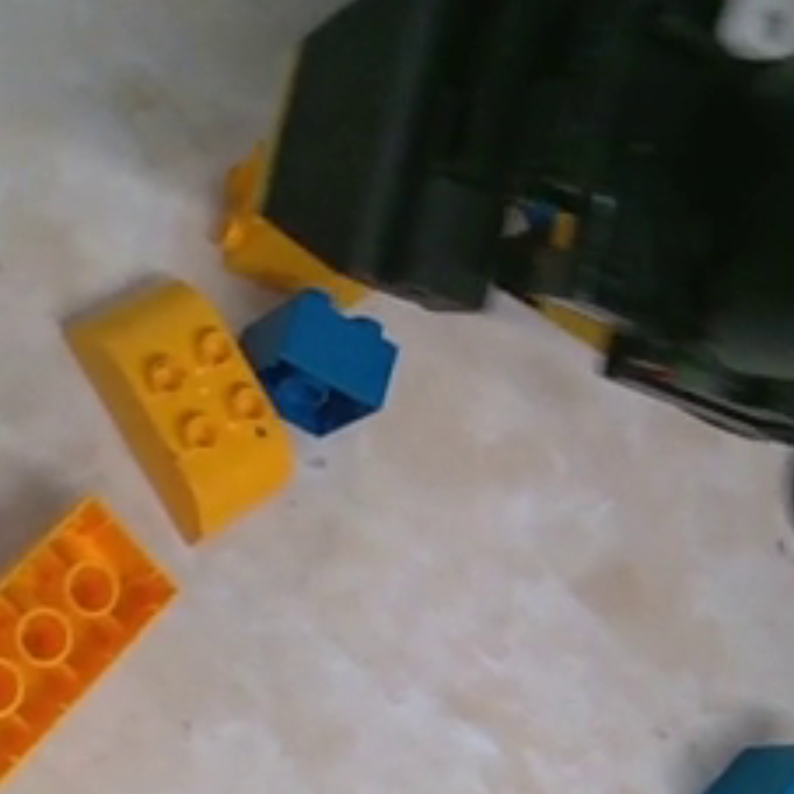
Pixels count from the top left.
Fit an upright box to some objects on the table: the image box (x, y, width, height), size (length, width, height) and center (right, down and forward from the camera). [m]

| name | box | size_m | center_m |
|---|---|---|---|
| yellow toy brick | [70, 280, 224, 262] | [0.060, 0.034, 0.022] | [-0.055, 0.003, 0.343] |

